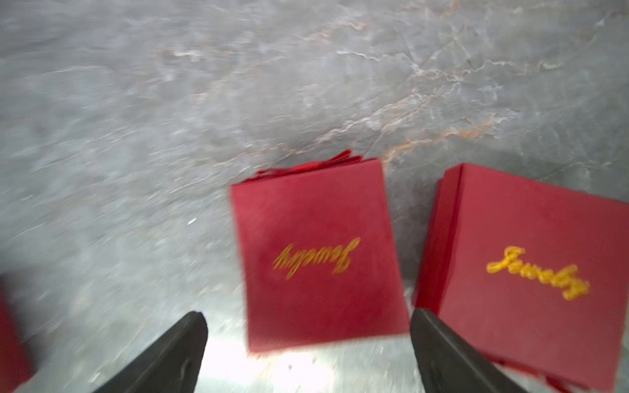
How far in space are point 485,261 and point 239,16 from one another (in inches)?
8.70

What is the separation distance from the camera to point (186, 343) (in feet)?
0.270

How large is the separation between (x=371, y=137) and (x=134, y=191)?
17.9cm

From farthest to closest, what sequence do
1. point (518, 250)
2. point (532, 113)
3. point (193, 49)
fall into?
1. point (193, 49)
2. point (532, 113)
3. point (518, 250)

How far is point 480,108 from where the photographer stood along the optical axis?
14.9 cm

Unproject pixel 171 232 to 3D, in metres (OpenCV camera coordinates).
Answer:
(-0.100, 0.025, 0.160)

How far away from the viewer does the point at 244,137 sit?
161 millimetres

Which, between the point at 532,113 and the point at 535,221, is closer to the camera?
the point at 535,221

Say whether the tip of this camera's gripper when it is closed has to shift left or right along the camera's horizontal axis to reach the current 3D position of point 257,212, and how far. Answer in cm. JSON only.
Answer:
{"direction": "left", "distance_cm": 2.8}

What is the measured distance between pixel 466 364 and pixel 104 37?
11.52 inches

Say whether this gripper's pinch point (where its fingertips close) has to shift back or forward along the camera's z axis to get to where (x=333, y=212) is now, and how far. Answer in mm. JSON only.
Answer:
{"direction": "forward", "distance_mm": 20}

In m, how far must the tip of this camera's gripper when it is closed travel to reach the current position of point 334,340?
0.026

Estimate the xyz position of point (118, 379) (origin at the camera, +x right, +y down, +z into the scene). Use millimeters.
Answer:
(-53, 48, 61)

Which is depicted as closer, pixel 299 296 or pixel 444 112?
pixel 299 296

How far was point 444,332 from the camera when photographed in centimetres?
7.7

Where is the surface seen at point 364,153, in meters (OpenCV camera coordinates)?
(0.039, -0.028, 0.153)

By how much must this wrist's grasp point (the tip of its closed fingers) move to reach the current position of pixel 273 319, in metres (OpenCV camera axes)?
(-0.018, 0.008, 0.017)

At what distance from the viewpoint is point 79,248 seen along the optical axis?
165 millimetres

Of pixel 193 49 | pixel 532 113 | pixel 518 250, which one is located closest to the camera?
pixel 518 250

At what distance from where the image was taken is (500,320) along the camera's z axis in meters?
0.105

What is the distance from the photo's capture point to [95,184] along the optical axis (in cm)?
16.8

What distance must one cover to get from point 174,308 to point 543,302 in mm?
215

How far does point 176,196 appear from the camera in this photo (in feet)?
0.532

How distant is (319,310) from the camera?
111 millimetres

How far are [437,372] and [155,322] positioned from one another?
0.175m

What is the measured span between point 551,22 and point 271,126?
20.3 centimetres
